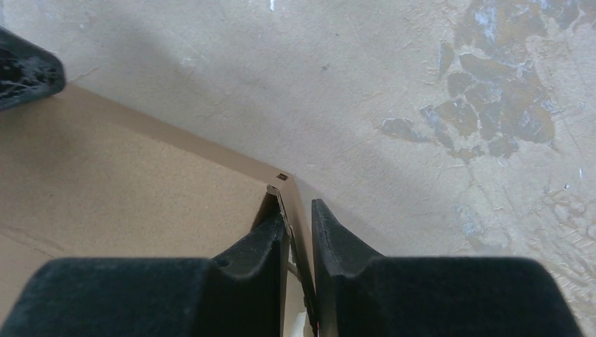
### how far between the spot at [38, 90] and the spot at [526, 106]
In centimetres, please.
Just about 25.4 centimeters.

### Quick one: depth of the spot at [441, 106] in centimetres?
Looks like 19.9 centimeters.

### Compute the depth of the spot at [38, 90] in camera coordinates. In centimetres, please.
It's roughly 9.7 centimeters from the lens.

### Straight-line distance, the spot at [29, 60] to the spot at [237, 139] in centimetres?
11.6 centimeters

